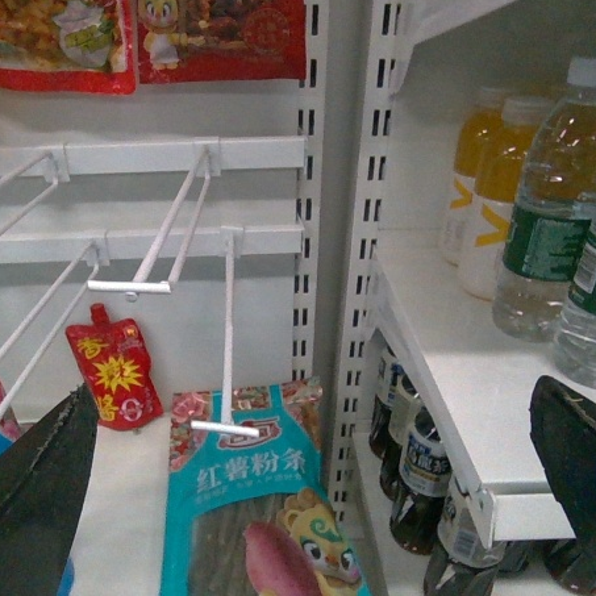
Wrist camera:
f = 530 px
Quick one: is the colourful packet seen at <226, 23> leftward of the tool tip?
yes

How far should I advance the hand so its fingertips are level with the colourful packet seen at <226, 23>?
About 42.0 centimetres along the axis.

